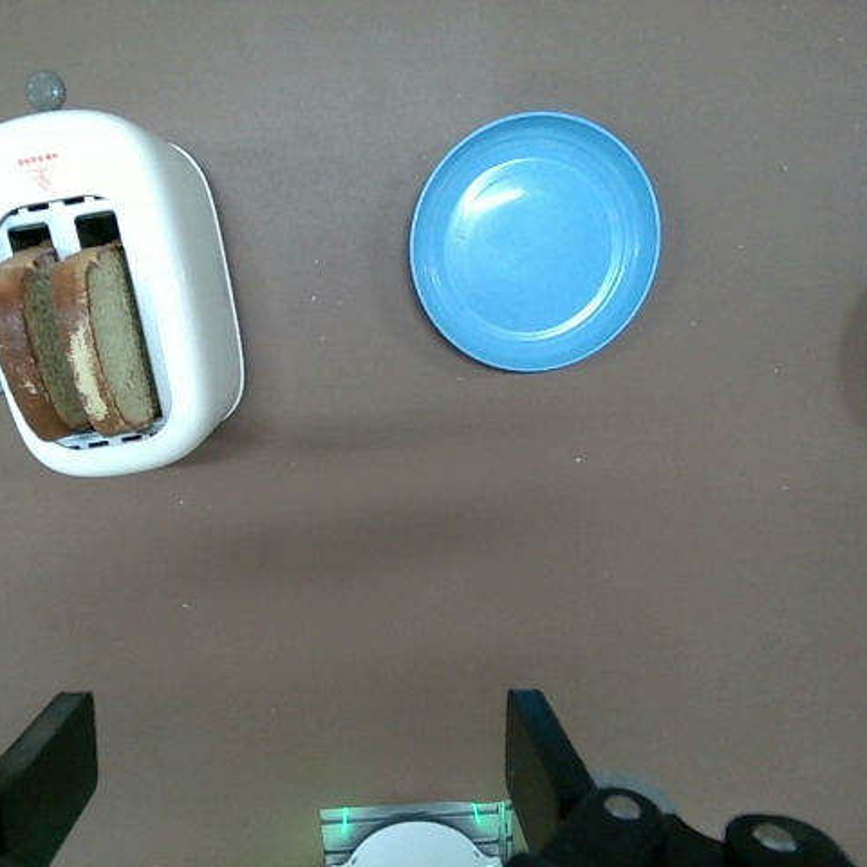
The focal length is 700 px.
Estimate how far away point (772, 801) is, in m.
0.70
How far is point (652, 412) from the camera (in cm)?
60.5
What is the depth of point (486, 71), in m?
0.54
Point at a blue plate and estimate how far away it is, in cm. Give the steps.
Position in the image: (535, 239)
Endpoints: (443, 333), (627, 149)
Span in the image = sqrt((627 - 443)**2 + (333 - 149)**2) = 260 px
Actual span ~ 19.6 cm
Depth = focal length * actual span / span in the image = 700 * 19.6 / 260 = 52.8 cm
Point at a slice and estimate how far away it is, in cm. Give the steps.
Position in the image: (98, 320)
Endpoints: (82, 251), (125, 432)
Span in the image = sqrt((125 - 82)**2 + (432 - 251)**2) = 186 px
Actual span ~ 10.1 cm
Depth = focal length * actual span / span in the image = 700 * 10.1 / 186 = 38.0 cm
